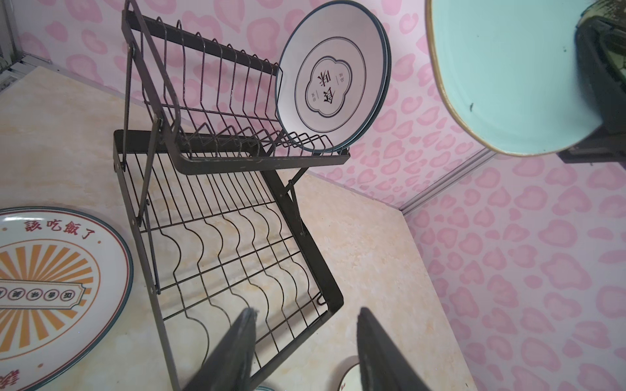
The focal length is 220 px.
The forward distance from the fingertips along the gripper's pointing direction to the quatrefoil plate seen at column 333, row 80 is 32.1 centimeters.
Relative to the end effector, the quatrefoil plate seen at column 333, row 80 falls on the right.
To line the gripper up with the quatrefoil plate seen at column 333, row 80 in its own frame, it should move 4.4 centimeters to the right and 8.3 centimeters up.
